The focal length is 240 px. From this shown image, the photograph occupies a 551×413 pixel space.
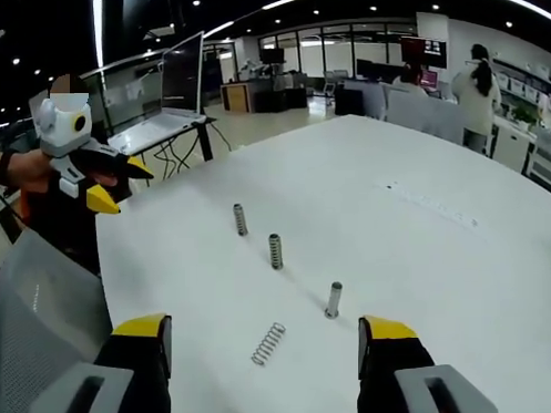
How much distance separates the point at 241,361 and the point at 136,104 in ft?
20.351

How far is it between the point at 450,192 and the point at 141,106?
243.20 inches

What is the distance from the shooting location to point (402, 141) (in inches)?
30.07

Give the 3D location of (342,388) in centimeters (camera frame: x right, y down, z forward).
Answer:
(7.2, 18.3, 17.9)

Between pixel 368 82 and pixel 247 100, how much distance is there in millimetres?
2572

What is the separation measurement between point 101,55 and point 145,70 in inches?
52.01

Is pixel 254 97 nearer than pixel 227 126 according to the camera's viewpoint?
No

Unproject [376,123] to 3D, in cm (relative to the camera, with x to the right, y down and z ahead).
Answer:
(47.3, -39.0, 97.8)

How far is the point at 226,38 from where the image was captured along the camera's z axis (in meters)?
4.988

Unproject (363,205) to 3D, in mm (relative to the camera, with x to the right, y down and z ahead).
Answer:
(174, -4, 443)

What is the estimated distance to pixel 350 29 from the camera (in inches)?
174.45

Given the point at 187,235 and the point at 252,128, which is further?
the point at 252,128

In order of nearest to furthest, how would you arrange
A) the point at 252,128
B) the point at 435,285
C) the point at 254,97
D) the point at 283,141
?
the point at 435,285 → the point at 283,141 → the point at 252,128 → the point at 254,97

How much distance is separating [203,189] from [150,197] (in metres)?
0.151

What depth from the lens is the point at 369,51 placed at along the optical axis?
4.568 m

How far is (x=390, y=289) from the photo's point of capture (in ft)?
0.905

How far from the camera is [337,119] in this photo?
1057 mm

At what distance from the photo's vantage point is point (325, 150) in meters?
0.701

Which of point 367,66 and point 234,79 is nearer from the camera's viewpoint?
point 367,66

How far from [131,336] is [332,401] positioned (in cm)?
21.0

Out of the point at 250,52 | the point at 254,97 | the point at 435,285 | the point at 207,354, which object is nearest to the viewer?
the point at 207,354

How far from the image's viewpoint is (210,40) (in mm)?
4881

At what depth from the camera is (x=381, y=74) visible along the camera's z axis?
168.44 inches
